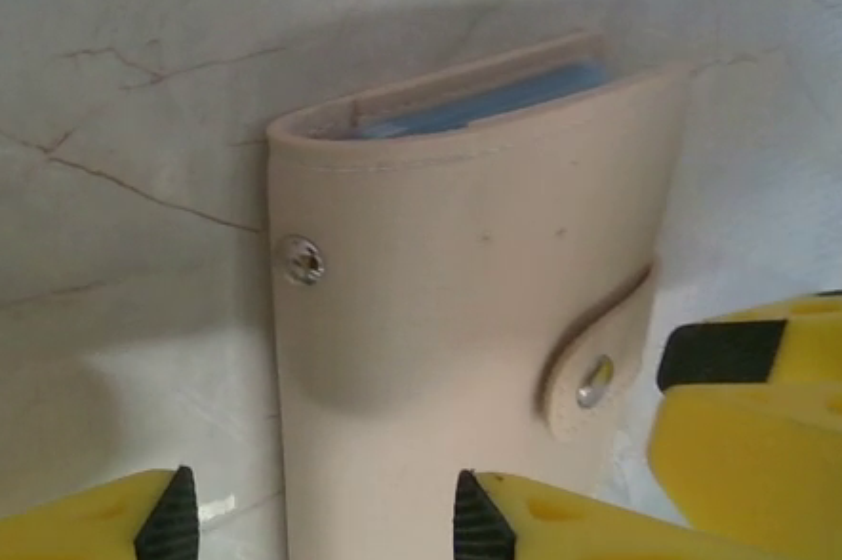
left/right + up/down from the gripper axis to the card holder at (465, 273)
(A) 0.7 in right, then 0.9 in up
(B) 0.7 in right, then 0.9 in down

A

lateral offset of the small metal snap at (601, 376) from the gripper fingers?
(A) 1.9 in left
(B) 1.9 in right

B

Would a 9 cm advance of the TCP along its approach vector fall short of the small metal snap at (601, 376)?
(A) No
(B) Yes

A

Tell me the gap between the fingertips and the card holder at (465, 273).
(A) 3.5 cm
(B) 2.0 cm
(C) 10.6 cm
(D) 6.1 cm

A

